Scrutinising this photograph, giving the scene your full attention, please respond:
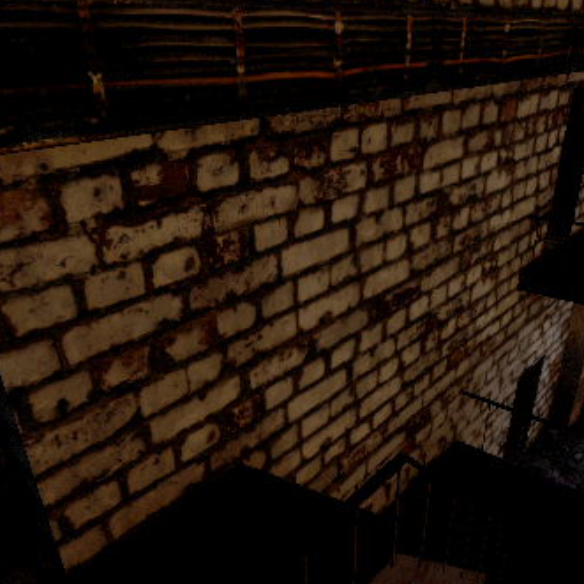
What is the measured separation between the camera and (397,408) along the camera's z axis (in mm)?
6093

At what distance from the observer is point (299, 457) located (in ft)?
15.9

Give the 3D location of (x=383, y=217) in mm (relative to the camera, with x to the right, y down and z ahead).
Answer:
(781, -599, 4984)

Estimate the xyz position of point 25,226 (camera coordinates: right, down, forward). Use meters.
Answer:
(-1.24, -0.28, 2.68)

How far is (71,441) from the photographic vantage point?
3.07 meters

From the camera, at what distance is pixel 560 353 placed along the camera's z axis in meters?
10.9

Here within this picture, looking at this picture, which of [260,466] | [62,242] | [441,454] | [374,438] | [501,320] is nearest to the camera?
[62,242]

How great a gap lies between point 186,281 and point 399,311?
2.74m

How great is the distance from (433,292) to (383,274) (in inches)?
43.0

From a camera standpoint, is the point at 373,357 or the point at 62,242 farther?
the point at 373,357

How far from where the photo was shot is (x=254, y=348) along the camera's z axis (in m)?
4.08

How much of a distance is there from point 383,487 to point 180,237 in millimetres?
4292

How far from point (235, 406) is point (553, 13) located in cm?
560

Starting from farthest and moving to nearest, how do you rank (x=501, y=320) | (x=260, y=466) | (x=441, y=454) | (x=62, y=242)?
(x=501, y=320) → (x=441, y=454) → (x=260, y=466) → (x=62, y=242)

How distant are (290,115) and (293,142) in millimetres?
166

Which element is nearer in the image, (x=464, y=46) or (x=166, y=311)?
(x=166, y=311)

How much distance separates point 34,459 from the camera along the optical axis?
292cm

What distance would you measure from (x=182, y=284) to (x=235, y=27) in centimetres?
143

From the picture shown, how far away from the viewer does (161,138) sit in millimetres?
3150

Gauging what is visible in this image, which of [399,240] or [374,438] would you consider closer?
[399,240]

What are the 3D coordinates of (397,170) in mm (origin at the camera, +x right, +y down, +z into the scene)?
(891, -990, 4978)

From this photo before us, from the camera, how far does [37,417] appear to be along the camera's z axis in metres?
2.89

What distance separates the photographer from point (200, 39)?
123 inches
